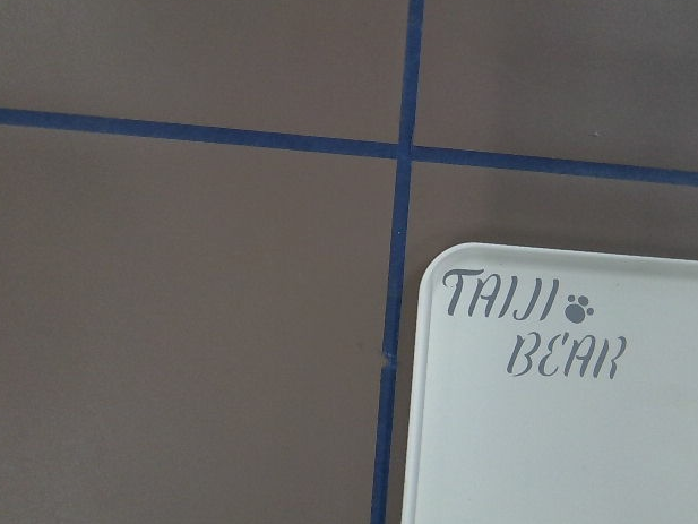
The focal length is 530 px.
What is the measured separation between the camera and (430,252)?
34.4 centimetres

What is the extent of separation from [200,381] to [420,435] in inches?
5.74

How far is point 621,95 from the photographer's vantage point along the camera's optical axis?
1.155ft

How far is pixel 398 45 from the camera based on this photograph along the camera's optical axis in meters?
0.340

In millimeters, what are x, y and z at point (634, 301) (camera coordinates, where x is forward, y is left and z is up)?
(353, -193, -27)

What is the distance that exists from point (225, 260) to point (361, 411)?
131 millimetres

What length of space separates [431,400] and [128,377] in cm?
19.4

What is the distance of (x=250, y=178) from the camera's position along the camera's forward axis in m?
0.334

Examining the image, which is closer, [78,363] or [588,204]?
[78,363]

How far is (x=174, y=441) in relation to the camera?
33.5 centimetres

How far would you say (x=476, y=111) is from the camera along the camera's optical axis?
34.5 centimetres

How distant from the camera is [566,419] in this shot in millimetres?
351

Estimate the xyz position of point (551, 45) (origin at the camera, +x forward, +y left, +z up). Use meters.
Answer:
(0.348, -0.134, 0.143)

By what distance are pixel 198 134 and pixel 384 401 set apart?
208 mm

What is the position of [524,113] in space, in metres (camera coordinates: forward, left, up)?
(0.347, -0.116, 0.098)

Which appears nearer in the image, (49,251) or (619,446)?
(49,251)

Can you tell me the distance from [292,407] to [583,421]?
19.5 cm

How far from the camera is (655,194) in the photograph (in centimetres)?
35.5

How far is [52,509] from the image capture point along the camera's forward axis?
33.0 cm

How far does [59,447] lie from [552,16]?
1.384 feet
